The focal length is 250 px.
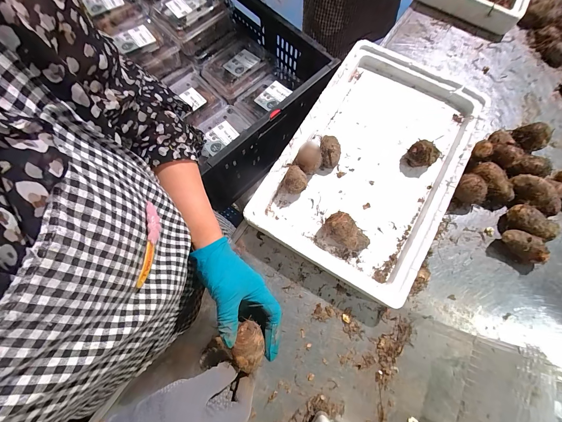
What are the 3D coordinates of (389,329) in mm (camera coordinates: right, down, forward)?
(181, 198, 419)

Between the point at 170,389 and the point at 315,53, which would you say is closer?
the point at 170,389

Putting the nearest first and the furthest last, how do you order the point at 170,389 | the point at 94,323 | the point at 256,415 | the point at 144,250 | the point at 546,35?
the point at 94,323
the point at 144,250
the point at 170,389
the point at 256,415
the point at 546,35

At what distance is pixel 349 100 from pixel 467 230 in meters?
0.345

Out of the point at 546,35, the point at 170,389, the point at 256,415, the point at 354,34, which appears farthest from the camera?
the point at 354,34

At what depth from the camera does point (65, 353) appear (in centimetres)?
16.7

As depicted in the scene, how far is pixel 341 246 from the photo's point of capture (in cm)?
44.0

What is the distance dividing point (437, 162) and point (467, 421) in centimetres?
39.5

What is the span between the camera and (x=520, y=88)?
0.544 metres

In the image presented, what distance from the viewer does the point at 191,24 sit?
0.561m

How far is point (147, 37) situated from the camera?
1.791 feet

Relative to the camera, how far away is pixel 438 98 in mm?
515

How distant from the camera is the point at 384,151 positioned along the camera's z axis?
0.482 metres

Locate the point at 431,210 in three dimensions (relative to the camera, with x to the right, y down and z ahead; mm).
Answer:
(258, -1, 429)

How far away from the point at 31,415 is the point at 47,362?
0.116ft

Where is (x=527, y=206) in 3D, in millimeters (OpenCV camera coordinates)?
(425, -8, 431)

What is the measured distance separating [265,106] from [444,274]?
0.512 m

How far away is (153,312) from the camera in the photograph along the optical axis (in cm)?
22.7

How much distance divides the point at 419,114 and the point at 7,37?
563 mm

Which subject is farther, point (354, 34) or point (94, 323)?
point (354, 34)

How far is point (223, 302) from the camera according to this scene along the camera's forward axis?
28.5 centimetres

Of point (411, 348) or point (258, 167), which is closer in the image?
point (411, 348)

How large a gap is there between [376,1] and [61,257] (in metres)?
1.031
